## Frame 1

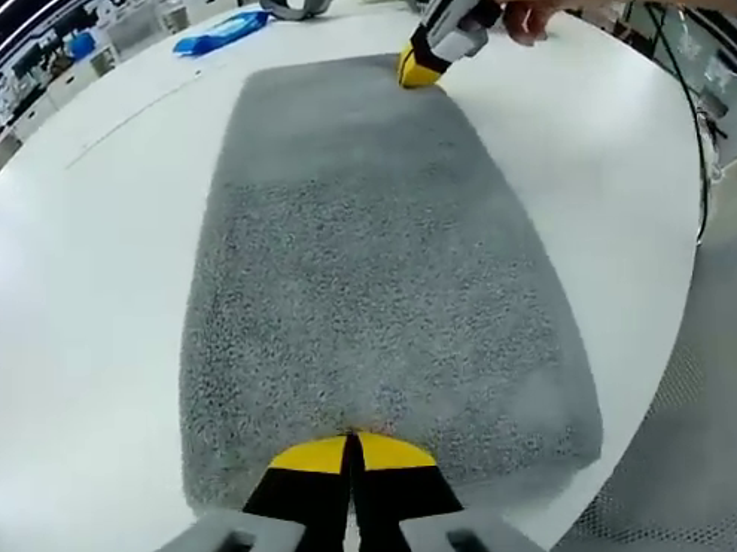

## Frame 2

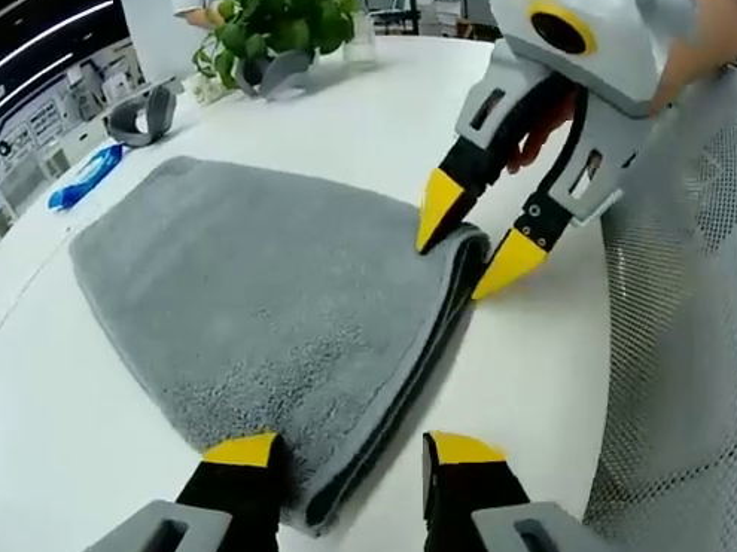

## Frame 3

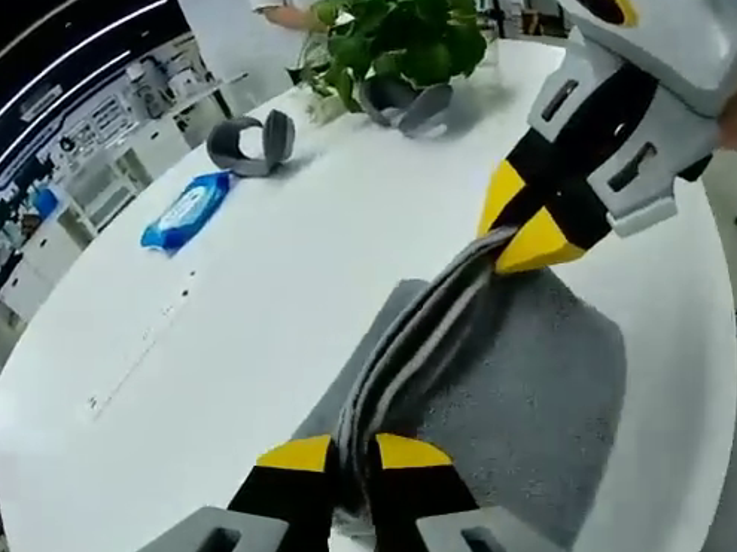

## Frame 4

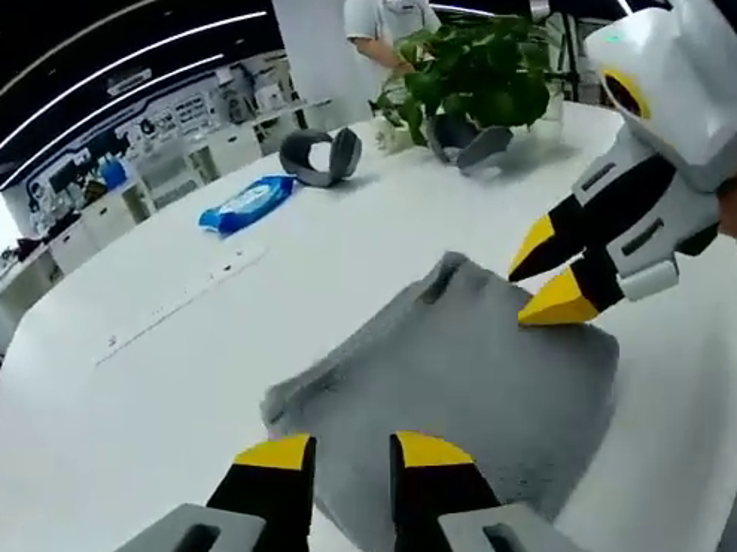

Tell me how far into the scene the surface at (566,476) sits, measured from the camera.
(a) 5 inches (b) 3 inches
(a) 5 inches
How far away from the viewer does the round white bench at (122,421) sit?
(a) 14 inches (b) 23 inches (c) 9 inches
(c) 9 inches
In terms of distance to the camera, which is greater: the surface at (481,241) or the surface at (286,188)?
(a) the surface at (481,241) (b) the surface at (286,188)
(b) the surface at (286,188)
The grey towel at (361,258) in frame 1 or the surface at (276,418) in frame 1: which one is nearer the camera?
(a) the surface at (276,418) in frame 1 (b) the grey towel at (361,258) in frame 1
(a) the surface at (276,418) in frame 1
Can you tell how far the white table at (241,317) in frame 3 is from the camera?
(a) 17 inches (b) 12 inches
(b) 12 inches
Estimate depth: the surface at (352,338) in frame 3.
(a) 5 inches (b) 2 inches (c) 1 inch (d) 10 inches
(d) 10 inches
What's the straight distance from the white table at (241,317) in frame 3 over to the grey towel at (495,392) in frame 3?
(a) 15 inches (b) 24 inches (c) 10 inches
(c) 10 inches
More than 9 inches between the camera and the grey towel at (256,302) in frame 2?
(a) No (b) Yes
(a) No
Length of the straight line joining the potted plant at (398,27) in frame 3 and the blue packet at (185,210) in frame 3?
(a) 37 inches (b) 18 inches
(b) 18 inches
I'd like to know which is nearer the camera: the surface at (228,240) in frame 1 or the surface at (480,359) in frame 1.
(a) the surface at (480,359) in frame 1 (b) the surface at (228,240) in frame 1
(a) the surface at (480,359) in frame 1
